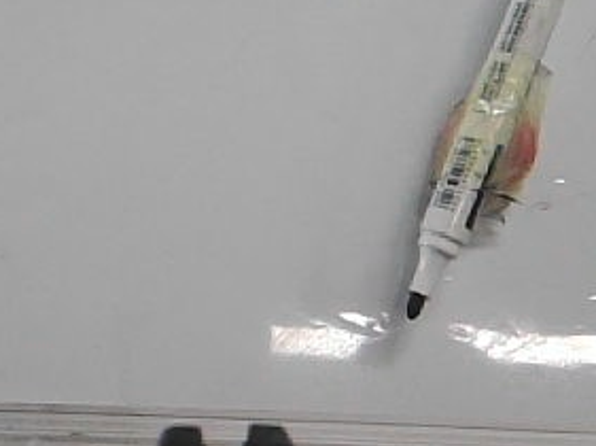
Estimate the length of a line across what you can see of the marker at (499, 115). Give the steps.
True size ≈ 1.6 cm
Edges: (468, 102), (517, 123)
Size in the image = √((517 - 468)² + (123 - 102)²) = 53 px
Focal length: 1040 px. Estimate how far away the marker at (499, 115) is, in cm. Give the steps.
Distance = focal length × true size / size in the image = 1040 × 1.6 / 53 = 31.4 cm
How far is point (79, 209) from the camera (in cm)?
32.9
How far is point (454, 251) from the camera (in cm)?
31.2
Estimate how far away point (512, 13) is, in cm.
32.9
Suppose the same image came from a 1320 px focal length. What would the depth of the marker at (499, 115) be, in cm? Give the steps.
Distance = focal length × true size / size in the image = 1320 × 1.6 / 53 = 39.8 cm
